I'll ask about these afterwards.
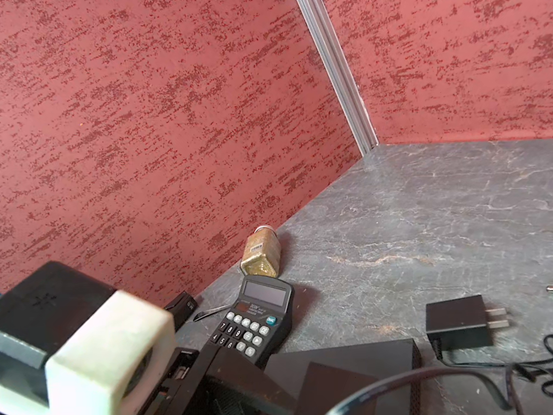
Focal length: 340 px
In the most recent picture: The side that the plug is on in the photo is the right.
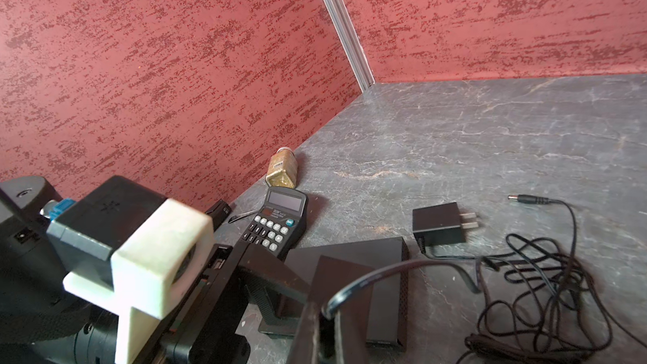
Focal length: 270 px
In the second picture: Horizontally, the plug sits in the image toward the right.
